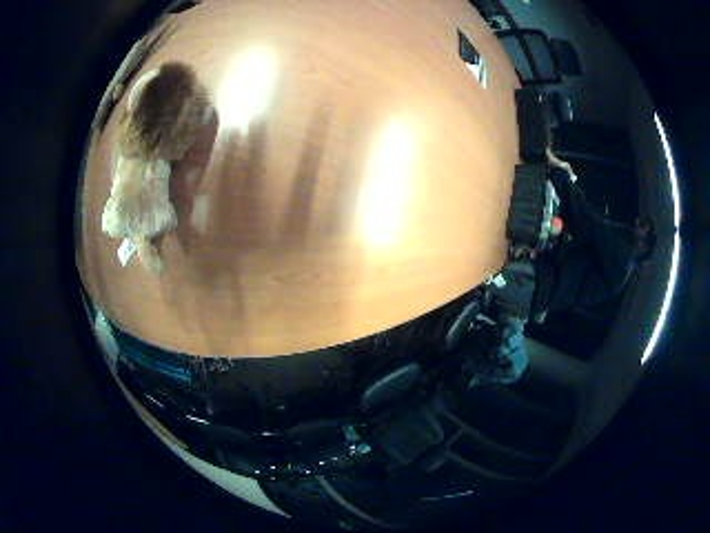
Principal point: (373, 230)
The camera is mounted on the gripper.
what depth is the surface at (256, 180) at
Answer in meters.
0.131 meters.
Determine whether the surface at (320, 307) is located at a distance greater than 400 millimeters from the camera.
No.
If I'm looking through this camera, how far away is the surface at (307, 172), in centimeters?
15.6 centimeters.
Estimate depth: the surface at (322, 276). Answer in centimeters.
18.6 centimeters.
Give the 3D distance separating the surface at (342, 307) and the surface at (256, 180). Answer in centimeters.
18.4 centimeters.
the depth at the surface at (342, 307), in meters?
0.209 meters.
